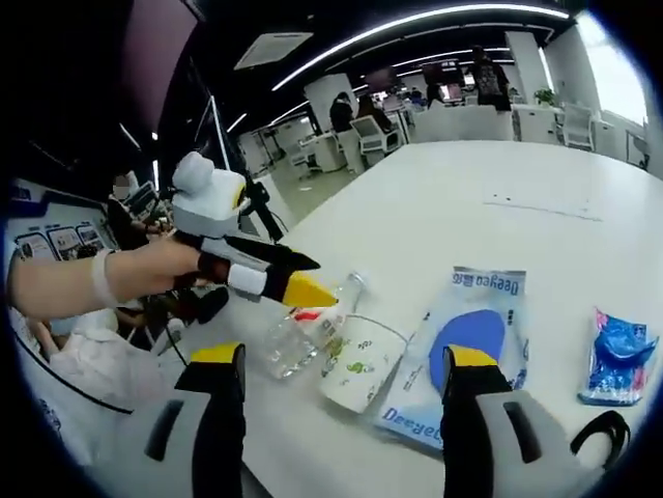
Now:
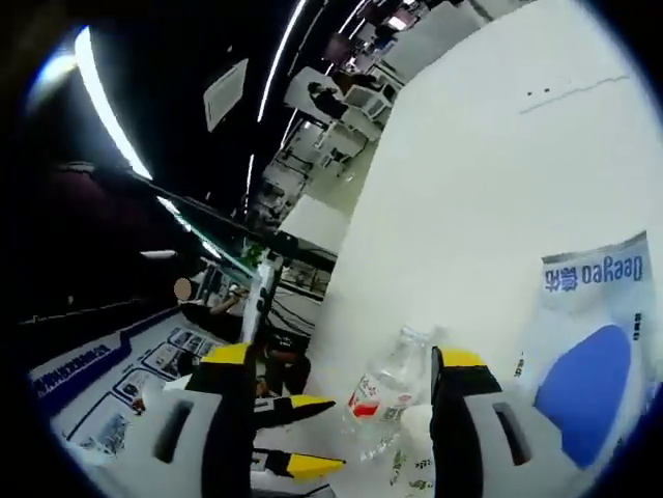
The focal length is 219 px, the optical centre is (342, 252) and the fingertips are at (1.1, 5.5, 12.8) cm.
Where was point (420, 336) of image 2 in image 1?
[363, 281]
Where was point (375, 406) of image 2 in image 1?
[318, 313]
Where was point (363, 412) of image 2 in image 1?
[305, 317]
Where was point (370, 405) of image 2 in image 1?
[313, 312]
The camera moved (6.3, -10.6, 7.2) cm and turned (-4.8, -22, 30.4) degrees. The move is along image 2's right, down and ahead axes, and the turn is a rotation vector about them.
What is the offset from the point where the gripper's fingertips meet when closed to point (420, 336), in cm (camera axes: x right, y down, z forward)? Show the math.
Match in image 1: (363, 281)
Lens distortion: too large to triangulate
Depth ≈ 17.4 cm
Right of the camera ≈ 6.9 cm
Down from the camera ≈ 7.5 cm
Offset = (right, down, depth) - fingertips = (6.9, 7.5, 17.4) - (1.1, 5.5, 12.8) = (5.8, 2.0, 4.6) cm
Between the fingers? no
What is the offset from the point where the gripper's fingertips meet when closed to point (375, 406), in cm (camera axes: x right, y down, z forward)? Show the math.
Match in image 1: (318, 313)
Lens distortion: too large to triangulate
Depth ≈ 15.3 cm
Right of the camera ≈ 2.9 cm
Down from the camera ≈ 13.3 cm
Offset = (right, down, depth) - fingertips = (2.9, 13.3, 15.3) - (1.1, 5.5, 12.8) = (1.8, 7.8, 2.5) cm
Between the fingers? no
